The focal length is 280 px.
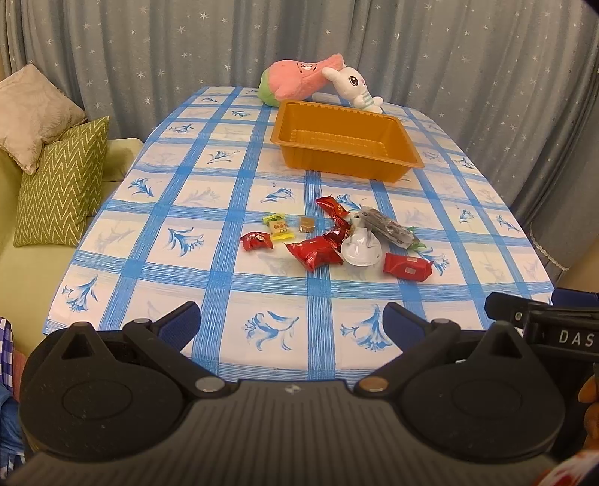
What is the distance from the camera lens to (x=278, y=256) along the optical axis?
35.3 centimetres

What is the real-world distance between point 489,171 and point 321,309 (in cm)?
129.9

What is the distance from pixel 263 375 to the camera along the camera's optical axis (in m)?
0.247

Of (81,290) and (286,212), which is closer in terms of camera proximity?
(81,290)

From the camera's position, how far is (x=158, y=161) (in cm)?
48.0

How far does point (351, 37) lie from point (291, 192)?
2.220 feet

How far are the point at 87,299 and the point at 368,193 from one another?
0.459 meters

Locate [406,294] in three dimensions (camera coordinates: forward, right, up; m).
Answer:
(0.327, 0.144, -0.073)

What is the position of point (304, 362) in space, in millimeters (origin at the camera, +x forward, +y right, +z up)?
(260, 12, -126)

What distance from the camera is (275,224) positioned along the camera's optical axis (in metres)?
0.378

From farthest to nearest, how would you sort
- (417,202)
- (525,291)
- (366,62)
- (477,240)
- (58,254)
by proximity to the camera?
(366,62) > (58,254) > (417,202) > (477,240) > (525,291)

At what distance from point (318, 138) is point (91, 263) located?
0.501 m

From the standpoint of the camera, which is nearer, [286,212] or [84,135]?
[286,212]

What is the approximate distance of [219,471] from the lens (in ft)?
0.113

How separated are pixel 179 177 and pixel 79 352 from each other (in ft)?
1.403

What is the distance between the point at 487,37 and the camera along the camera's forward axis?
0.633 m

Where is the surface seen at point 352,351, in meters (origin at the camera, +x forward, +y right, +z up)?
(0.271, 0.063, -0.120)

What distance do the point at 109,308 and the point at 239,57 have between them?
35.03 inches

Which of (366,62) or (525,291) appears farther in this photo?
(366,62)

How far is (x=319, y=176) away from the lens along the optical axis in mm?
490

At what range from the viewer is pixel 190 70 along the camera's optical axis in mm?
832

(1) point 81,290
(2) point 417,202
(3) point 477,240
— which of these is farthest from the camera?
(2) point 417,202

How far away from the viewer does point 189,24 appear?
0.697 metres
